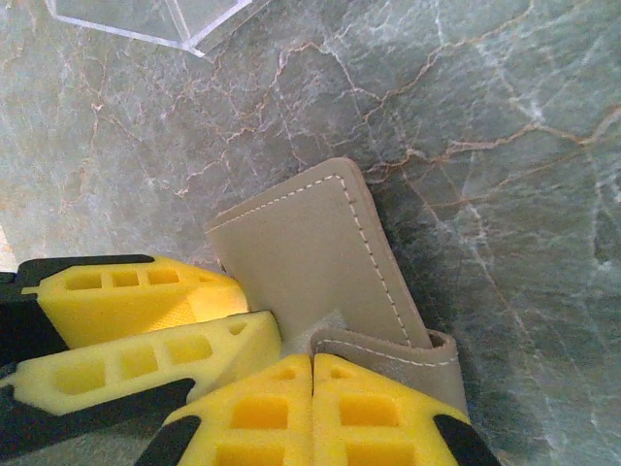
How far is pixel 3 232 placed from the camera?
563 mm

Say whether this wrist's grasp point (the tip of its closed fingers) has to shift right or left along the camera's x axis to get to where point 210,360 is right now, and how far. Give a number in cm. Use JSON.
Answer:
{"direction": "left", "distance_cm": 2.6}

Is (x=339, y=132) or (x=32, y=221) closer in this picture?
(x=339, y=132)

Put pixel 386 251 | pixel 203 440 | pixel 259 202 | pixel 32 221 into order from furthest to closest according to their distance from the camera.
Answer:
pixel 32 221
pixel 259 202
pixel 386 251
pixel 203 440

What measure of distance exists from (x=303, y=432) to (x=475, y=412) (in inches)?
2.44

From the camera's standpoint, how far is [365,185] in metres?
0.086

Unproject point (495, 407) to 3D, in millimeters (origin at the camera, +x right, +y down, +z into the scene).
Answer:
(46, 45, 95)

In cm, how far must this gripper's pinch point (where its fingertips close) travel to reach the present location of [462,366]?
3.8

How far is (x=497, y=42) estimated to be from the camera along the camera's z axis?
0.223 ft

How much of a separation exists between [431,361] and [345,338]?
20mm

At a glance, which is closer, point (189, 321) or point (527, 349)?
point (527, 349)

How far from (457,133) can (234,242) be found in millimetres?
74

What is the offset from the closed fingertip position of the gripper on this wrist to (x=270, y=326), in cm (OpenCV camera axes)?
(-1.4, -0.6, 2.0)

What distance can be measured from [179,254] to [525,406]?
0.498 feet

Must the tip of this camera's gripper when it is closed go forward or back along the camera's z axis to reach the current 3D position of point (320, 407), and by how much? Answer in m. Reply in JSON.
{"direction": "back", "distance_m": 0.027}

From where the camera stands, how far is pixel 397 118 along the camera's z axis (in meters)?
0.086

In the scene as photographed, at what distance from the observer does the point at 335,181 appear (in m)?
0.086

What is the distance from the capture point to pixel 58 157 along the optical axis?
0.829 feet

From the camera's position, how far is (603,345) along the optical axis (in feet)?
0.242

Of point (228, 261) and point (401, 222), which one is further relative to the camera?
point (228, 261)

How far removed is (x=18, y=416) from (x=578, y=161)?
11.3cm

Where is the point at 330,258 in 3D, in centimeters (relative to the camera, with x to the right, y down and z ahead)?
(0.4, 0.7, 9.3)

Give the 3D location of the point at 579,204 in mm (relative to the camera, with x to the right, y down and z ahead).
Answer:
(48, -5, 68)

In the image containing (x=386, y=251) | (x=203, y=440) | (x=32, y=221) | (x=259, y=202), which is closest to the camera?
(x=203, y=440)

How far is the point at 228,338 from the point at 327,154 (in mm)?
56

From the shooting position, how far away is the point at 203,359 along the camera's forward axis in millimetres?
92

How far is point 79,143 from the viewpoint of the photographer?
21.9 cm
